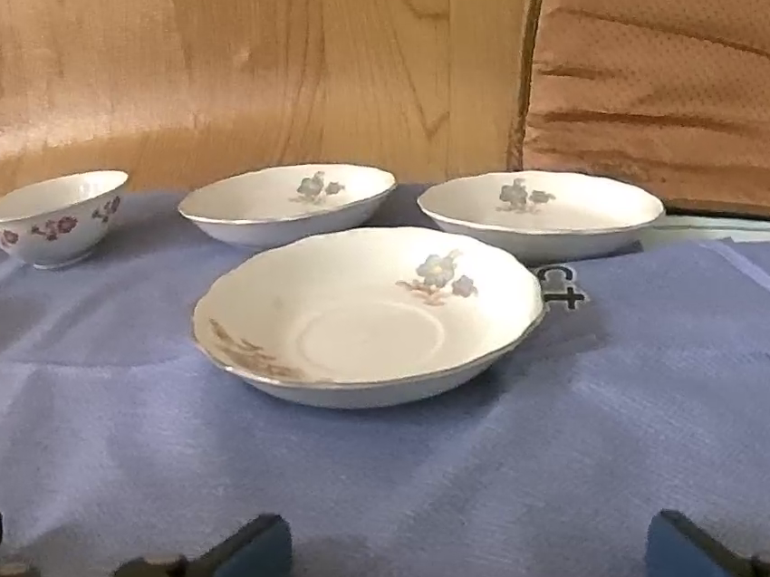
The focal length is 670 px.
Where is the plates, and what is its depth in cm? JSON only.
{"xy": [368, 328], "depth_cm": 24.4}
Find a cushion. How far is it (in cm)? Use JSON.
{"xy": [757, 11], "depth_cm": 35.9}
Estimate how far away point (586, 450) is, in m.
0.188
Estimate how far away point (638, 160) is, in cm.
40.1
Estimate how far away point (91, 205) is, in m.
0.293
